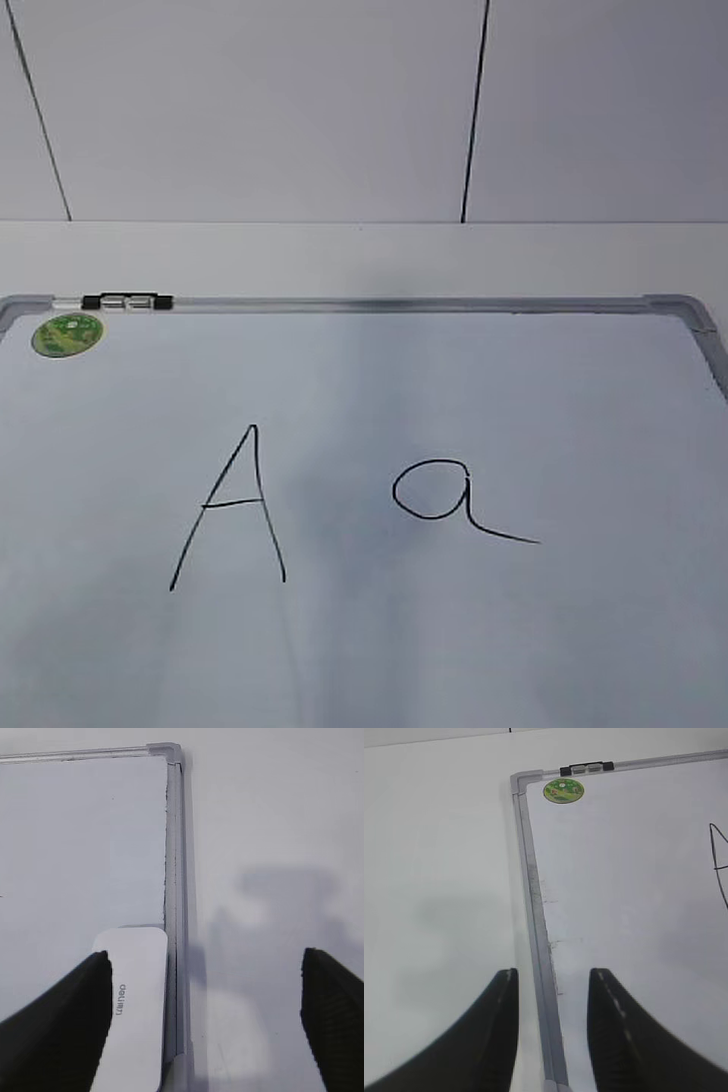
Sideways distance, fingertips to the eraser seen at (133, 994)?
Estimate: 49 mm left.
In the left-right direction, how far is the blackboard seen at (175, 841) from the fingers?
Maybe 27 mm left.
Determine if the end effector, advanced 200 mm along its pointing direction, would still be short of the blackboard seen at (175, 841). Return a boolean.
true
